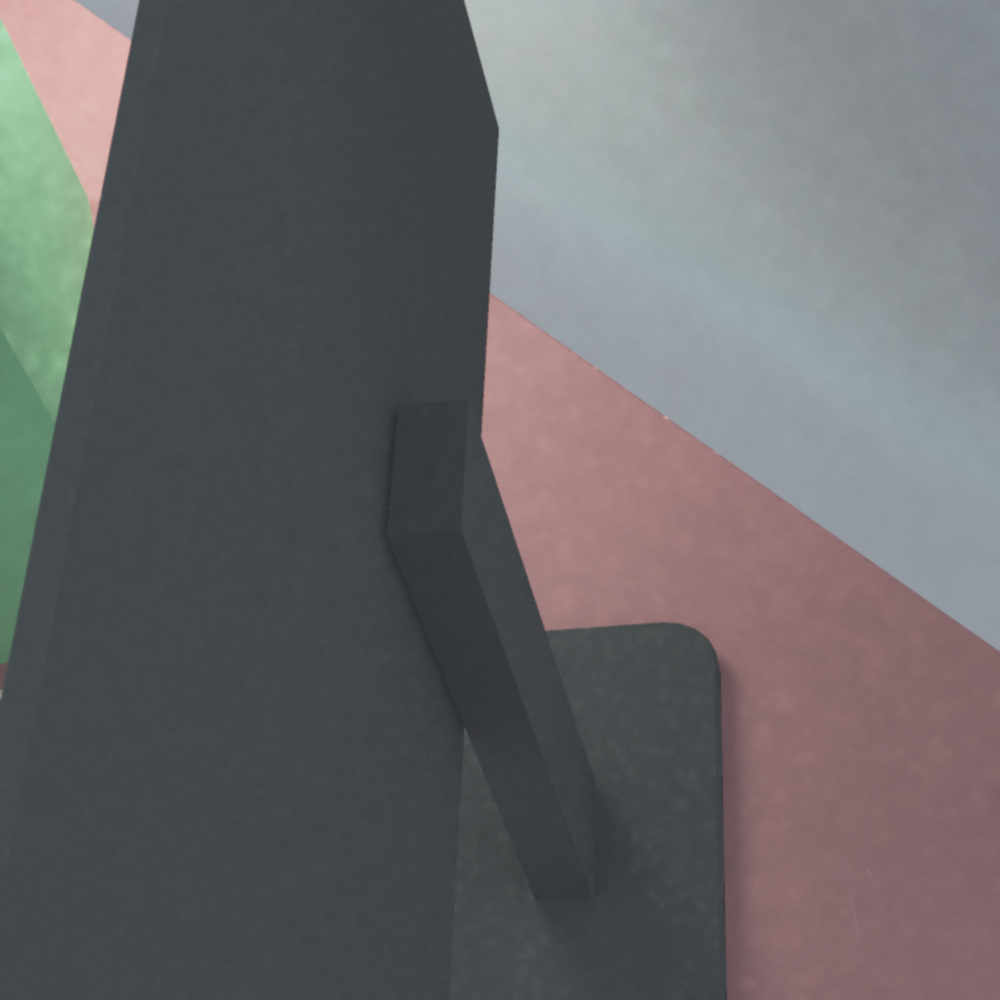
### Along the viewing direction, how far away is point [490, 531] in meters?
0.799 metres

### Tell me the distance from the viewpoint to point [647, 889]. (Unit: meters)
0.958 metres

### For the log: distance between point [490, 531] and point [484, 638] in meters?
0.038 metres

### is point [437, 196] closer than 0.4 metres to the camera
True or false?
False

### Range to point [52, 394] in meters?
1.004 metres

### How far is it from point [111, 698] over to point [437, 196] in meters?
0.433 metres

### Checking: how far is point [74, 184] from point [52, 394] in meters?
0.286 metres

